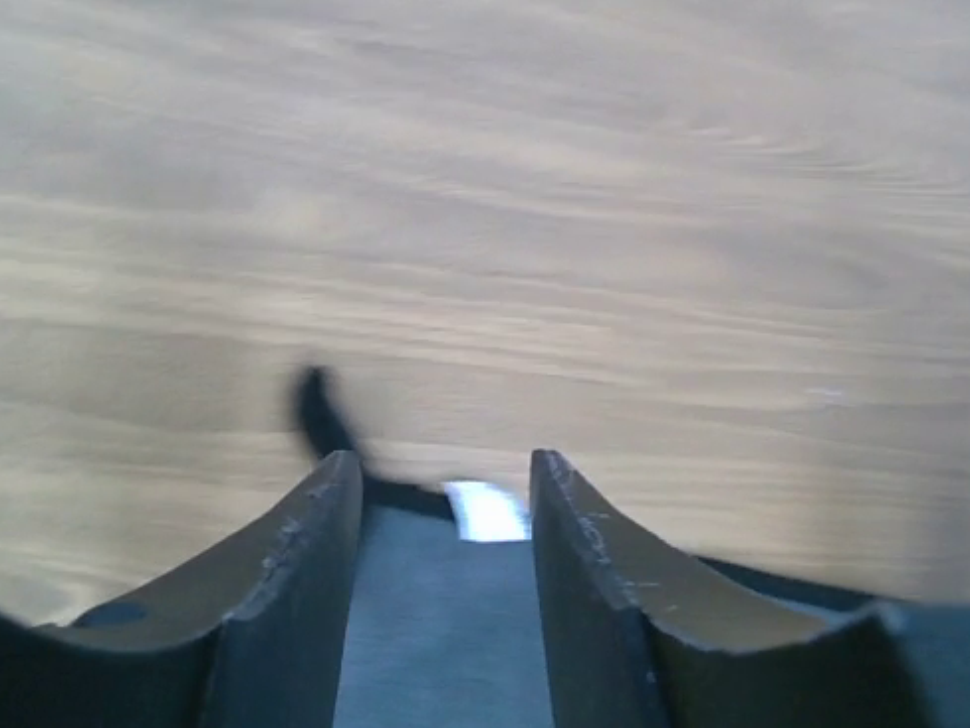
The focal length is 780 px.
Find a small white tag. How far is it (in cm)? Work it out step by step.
Pixel: (488, 514)
Opposite edges: (486, 483), (486, 542)
Span in pixels = 542 - 483 = 59 px
Real span: about 2.2 cm
Distance from the camera = focal length * real span / span in pixels = 780 * 2.2 / 59 = 29.1 cm
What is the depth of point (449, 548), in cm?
27.8
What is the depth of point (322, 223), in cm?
28.7
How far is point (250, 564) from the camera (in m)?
0.090
